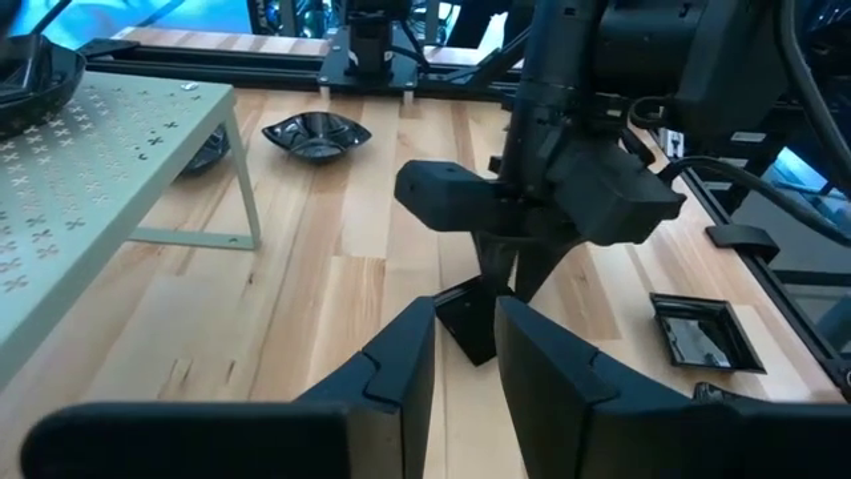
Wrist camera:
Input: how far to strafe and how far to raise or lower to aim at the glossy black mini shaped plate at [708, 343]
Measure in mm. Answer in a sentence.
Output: Lining the jaws up with the glossy black mini shaped plate at [708, 343] requires a translation of 191 mm right and 117 mm down.
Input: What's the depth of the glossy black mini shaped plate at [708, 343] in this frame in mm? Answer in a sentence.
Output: The glossy black mini shaped plate at [708, 343] is at a depth of 307 mm.
